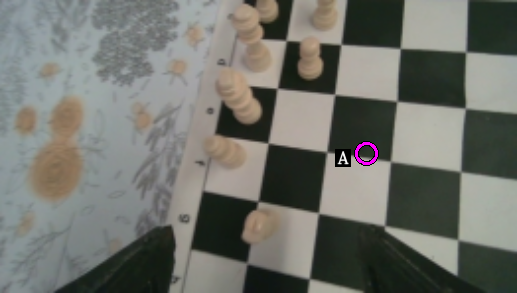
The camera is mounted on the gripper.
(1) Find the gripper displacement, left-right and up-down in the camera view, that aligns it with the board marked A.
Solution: Right 6.1 cm, up 0.0 cm.
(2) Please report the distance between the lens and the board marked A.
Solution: 15.8 cm.
